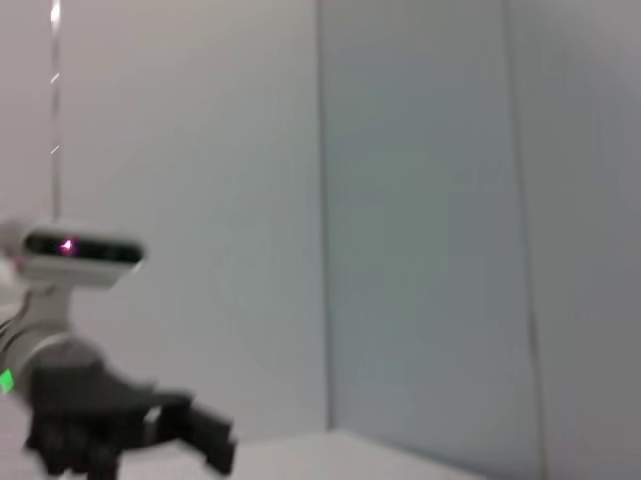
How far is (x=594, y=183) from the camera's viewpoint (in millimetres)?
634

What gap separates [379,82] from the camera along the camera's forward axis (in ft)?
2.974

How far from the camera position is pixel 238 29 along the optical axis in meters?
0.954

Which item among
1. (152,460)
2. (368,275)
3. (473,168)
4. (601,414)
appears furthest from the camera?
(368,275)

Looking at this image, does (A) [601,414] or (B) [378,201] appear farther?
(B) [378,201]

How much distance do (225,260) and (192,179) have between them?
0.428ft

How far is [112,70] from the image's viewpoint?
0.845 meters

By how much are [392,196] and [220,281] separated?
285 mm

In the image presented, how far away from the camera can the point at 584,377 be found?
646 millimetres

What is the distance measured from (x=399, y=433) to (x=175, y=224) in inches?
17.36

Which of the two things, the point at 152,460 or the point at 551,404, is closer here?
the point at 551,404

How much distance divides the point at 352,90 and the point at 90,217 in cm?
43.4

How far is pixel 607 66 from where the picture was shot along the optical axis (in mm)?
623

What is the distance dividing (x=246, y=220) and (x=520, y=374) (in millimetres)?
458

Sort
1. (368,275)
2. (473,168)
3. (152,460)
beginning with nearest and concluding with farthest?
1. (473,168)
2. (152,460)
3. (368,275)

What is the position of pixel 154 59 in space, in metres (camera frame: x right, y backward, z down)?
(-0.248, -0.878, -0.262)

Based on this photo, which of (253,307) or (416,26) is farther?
(253,307)

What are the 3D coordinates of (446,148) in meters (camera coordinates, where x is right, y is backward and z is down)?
(0.157, -0.802, -0.123)

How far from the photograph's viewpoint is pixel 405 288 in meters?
0.862

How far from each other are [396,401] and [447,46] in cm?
49.8

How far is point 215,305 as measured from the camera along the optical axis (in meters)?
0.905

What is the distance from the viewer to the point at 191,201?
89.3 cm

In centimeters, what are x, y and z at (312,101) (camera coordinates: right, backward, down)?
(-2.4, -101.8, -23.5)
